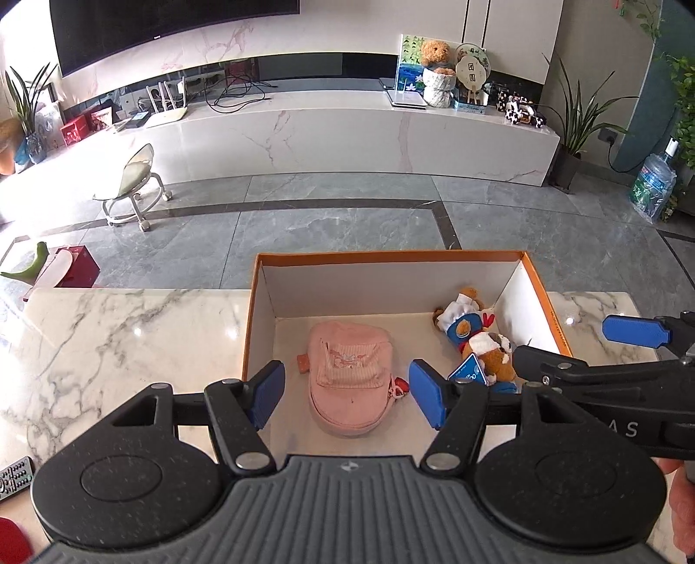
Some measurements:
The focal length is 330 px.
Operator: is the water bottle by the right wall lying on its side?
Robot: no, it's standing upright
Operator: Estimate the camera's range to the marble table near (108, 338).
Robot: 0.365 m
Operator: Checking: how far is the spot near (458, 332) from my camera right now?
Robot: 0.327 m
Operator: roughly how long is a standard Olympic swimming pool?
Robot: An Olympic pool is 50 metres long.
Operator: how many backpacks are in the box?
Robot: just one
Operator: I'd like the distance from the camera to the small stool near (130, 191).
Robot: 0.998 m
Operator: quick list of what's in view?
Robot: An open box with a pink bag and plush toys, a marble table, a remote, a small wheeled chair, a TV over a long white bench, potted plants, a water bottle and the black gripper.
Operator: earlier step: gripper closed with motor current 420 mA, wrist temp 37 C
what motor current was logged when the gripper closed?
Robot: 420 mA
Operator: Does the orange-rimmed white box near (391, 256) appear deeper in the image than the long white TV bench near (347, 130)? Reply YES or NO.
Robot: NO
